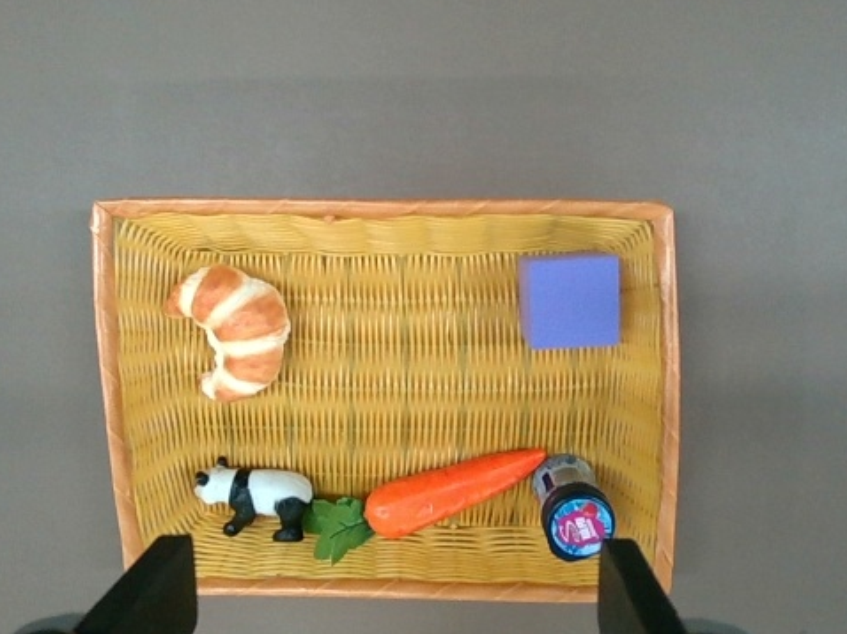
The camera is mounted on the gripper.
### Identify whether the purple cube is left or right of the gripper in the image.
right

### Identify whether the croissant is left or right of the gripper in the image.
left

### If we only count the gripper's forward direction, how far is the croissant from the fingertips? Give it in millimeters.
320 mm

### How far away from the fingertips is the basket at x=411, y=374? Give it in millimeters.
369 mm

### how far ahead of the gripper tips is the purple cube along its axis
Give it in millimeters.
302 mm

